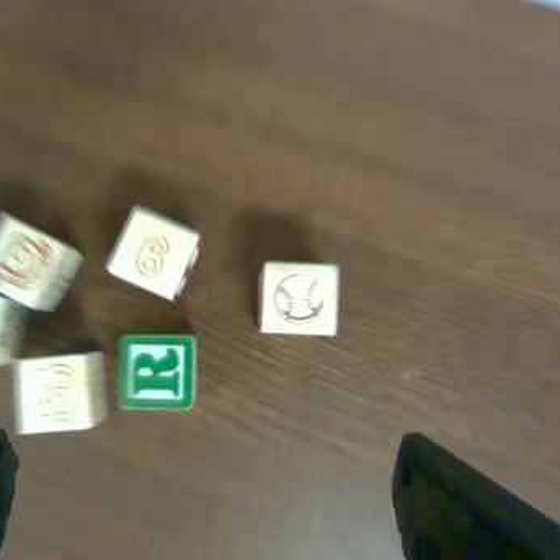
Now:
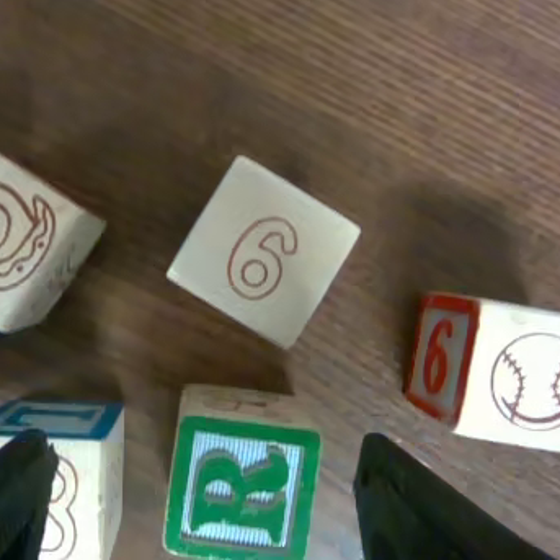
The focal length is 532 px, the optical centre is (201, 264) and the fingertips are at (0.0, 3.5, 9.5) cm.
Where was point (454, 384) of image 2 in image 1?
[260, 307]
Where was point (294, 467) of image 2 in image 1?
[181, 357]
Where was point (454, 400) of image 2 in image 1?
[260, 315]
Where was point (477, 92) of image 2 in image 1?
[273, 159]
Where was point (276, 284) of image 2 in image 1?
[161, 268]
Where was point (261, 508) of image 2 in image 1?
[167, 379]
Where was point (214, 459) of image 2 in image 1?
[141, 357]
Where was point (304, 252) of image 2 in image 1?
[173, 250]
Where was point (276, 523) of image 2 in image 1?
[175, 386]
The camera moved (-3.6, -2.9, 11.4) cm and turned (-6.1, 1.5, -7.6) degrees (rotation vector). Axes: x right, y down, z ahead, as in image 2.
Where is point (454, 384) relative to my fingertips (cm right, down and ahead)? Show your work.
Same point in image 1: (260, 307)
Lens distortion: small
With the camera's turn undone = (260, 307) rotated by (6.1, -1.5, 7.6) degrees = (243, 257)
Parallax in x = 243 - 454 = -211 px
Pixels from centre = 243 - 201 = 42 px
Depth = (focal length · move right - pixels from centre · move ahead) / parallax = (532 · (-3.6) - 42 · 11.4) / (-211) = (-1915.2 - 478.8) / (-211) = -2394 / (-211) = 11.3 cm
Right of the camera = (x - centre x) · depth / focal length = (454 - 201) · 11.3 / 532 = 5.4 cm
Down from the camera = (y - centre y) · depth / focal length = (384 - 264) · 11.3 / 532 = 2.5 cm
From the fingertips = (right, down, depth) - fingertips = (5.4, 2.5, 11.3) - (0.0, 3.5, 9.5) = (5.4, -1.0, 1.8) cm
Between the fingers? no
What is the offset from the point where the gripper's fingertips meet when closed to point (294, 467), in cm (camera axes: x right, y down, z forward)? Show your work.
Same point in image 1: (181, 357)
Lens distortion: small
With the camera's turn undone = (181, 357) rotated by (6.1, -1.5, 7.6) degrees = (159, 295)
Parallax in y = 295 - 467 = -172 px
Pixels from centre = 295 - 264 = 31 px
Depth = (focal length · move down - pixels from centre · move ahead) / parallax = (532 · (-2.9) - 31 · 11.4) / (-172) = (-1542.8 - 353.4) / (-172) = -1896.2 / (-172) = 11.0 cm
Right of the camera = (x - centre x) · depth / focal length = (294 - 201) · 11.0 / 532 = 1.9 cm
Down from the camera = (y - centre y) · depth / focal length = (467 - 264) · 11.0 / 532 = 4.2 cm
From the fingertips = (right, down, depth) - fingertips = (1.9, 4.2, 11.0) - (0.0, 3.5, 9.5) = (1.9, 0.7, 1.5) cm
Between the fingers? maybe
